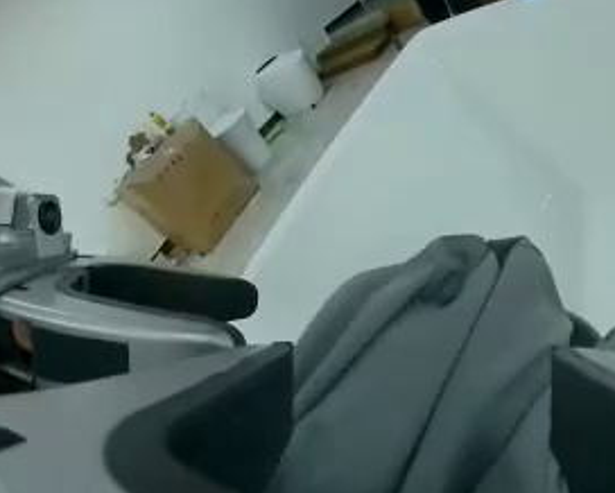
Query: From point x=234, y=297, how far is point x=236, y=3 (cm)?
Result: The distance from point x=234, y=297 to point x=236, y=3 is 362.6cm.
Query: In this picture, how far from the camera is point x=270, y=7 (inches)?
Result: The distance from the camera to point x=270, y=7 is 122.0in.
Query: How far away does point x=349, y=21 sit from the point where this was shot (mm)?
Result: The depth of point x=349, y=21 is 3432mm.
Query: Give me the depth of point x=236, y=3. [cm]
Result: The camera sees point x=236, y=3 at a depth of 289.4cm.
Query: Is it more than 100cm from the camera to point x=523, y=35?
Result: no
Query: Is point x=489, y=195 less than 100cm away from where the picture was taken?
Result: yes
